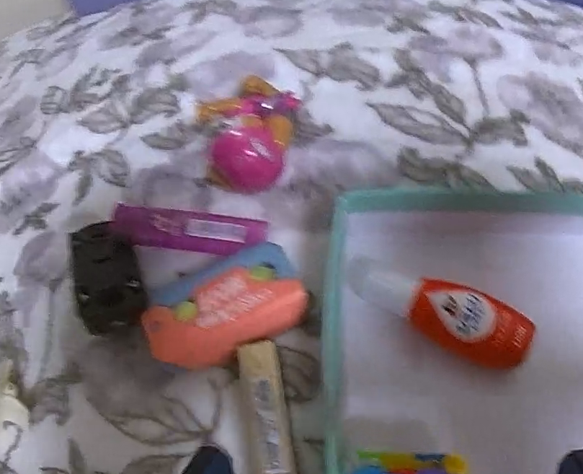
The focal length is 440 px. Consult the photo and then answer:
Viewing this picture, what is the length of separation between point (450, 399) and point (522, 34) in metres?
0.281

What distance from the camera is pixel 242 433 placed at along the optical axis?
17.0cm

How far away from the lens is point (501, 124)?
0.237 metres

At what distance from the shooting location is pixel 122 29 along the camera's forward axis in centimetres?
35.9

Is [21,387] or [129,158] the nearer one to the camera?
[21,387]

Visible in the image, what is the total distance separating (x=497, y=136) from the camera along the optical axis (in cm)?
23.2

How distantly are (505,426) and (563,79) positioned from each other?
0.798 feet

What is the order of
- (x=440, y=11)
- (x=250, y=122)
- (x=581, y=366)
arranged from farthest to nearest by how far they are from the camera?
1. (x=440, y=11)
2. (x=250, y=122)
3. (x=581, y=366)

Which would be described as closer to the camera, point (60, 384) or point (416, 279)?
point (416, 279)

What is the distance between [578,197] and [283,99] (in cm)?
15.7

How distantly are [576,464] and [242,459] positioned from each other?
132mm

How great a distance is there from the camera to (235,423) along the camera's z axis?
17.3 cm

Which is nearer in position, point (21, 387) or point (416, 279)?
point (416, 279)

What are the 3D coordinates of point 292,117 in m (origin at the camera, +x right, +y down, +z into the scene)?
(-0.001, -0.071, 0.257)

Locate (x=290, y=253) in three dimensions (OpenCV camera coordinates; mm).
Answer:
(0, 8, 210)

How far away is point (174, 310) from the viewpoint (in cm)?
18.1

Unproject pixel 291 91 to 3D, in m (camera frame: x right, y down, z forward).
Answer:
(-0.003, -0.092, 0.269)

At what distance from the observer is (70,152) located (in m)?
0.275

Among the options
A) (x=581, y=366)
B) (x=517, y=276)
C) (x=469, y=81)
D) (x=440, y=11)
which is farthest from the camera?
(x=440, y=11)

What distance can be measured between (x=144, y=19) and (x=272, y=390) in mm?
357

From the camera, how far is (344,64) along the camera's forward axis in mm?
268

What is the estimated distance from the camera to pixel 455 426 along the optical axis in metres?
0.156

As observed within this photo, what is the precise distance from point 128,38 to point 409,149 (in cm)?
27.5
